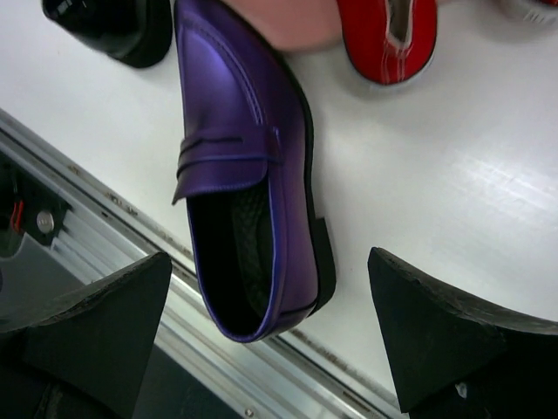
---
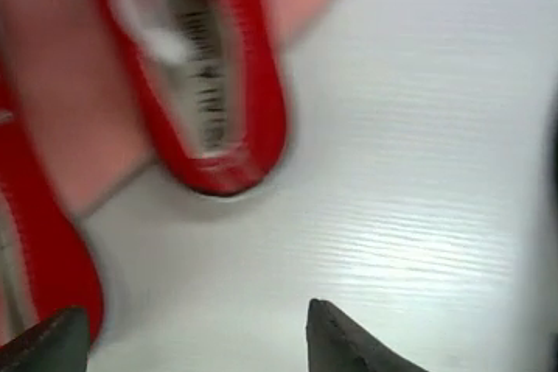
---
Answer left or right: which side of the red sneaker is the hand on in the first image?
left
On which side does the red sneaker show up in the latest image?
left
